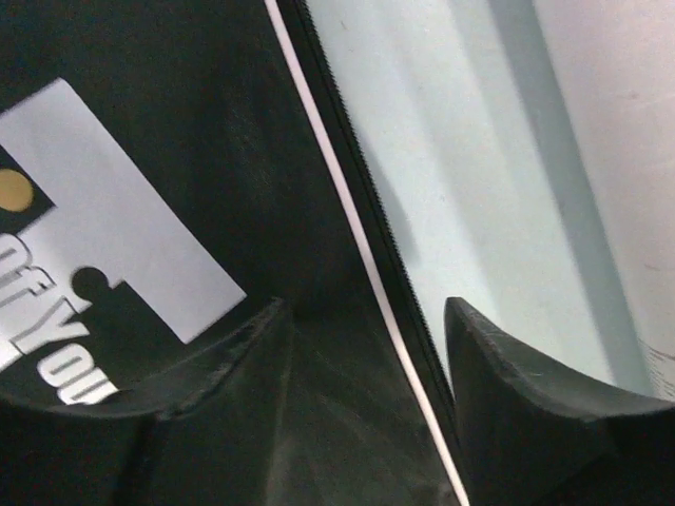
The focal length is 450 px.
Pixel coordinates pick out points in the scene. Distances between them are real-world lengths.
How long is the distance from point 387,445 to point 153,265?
0.09m

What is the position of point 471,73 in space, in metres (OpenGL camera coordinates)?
(0.048, 0.064, -0.157)

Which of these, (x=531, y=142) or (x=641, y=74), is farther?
(x=531, y=142)

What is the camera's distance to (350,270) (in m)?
0.14

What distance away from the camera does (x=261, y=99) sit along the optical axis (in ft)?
0.45

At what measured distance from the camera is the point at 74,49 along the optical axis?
0.13 m

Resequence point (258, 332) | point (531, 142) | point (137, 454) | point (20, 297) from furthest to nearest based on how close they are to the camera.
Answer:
1. point (531, 142)
2. point (20, 297)
3. point (258, 332)
4. point (137, 454)

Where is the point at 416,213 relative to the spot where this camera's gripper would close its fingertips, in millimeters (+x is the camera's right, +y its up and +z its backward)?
(19, 32, -13)

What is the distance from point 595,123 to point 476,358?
0.09m

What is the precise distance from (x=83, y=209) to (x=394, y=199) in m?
0.10

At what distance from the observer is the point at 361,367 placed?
0.14 metres

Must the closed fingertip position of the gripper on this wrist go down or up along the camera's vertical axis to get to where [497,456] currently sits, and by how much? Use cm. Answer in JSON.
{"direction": "down", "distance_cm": 2.2}

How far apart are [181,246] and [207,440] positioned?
2.95 inches

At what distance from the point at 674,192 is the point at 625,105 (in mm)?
28

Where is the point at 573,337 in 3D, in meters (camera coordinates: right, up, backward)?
(0.094, -0.034, -0.174)

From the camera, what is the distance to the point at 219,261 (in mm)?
140

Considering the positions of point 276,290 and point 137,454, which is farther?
point 276,290

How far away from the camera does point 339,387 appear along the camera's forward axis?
0.466ft

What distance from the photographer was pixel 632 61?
116 millimetres

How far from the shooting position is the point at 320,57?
148 mm

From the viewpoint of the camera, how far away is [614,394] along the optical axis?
0.229 feet

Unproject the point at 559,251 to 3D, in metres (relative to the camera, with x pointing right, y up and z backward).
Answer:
(0.086, 0.001, -0.169)

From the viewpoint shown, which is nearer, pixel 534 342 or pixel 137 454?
pixel 137 454

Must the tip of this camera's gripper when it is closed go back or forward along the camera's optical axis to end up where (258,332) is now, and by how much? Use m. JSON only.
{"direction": "back", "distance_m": 0.037}

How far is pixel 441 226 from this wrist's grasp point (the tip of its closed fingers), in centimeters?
4.3

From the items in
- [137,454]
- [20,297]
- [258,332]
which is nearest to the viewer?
[137,454]

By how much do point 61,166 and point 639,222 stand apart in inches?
6.82
